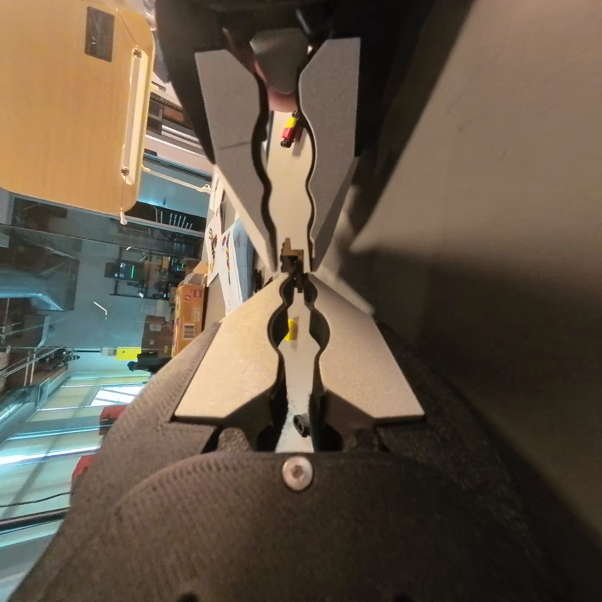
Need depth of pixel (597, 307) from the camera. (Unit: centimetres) Estimated at 6.1 centimetres.
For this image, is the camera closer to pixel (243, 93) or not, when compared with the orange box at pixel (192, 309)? Yes
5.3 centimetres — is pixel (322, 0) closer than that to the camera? No
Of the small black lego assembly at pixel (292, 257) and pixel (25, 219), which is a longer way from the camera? I'd go with pixel (25, 219).
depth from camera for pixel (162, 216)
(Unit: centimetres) It's 462.5 centimetres away.
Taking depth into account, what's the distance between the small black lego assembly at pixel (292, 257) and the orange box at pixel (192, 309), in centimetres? approx 42.0 centimetres
